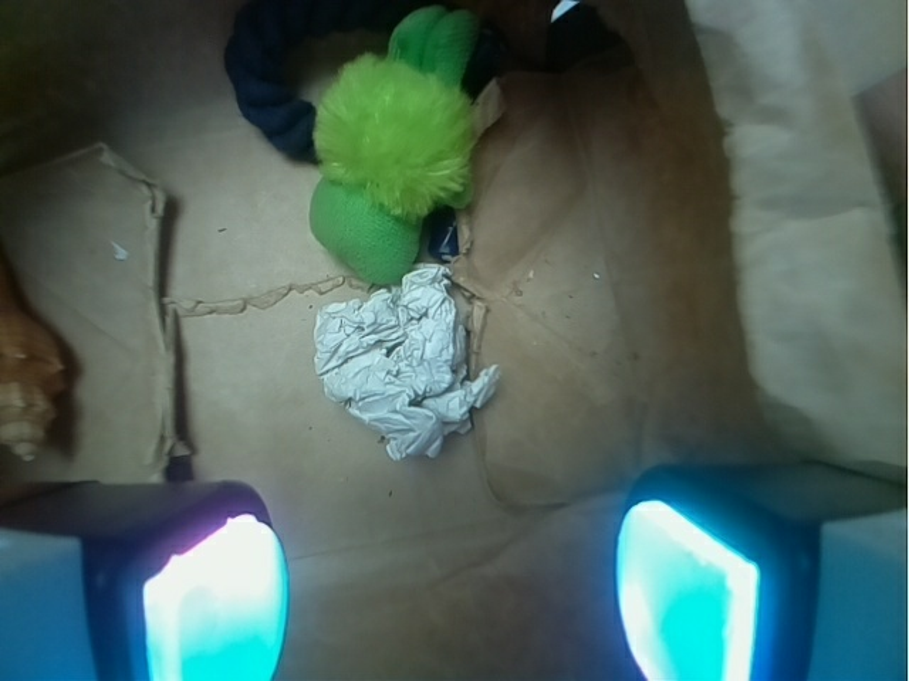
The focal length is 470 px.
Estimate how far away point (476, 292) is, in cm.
16.7
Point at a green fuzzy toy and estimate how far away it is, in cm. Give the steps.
Pixel: (392, 138)
Opposite edges: (314, 140), (471, 148)
Span in the image = √((471 - 314)² + (148 - 140)²) = 157 px
Physical span ≈ 4.5 cm
Depth = focal length × physical span / span in the image = 470 × 4.5 / 157 = 13.5 cm
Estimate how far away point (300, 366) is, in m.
0.164
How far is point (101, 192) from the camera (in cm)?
16.4
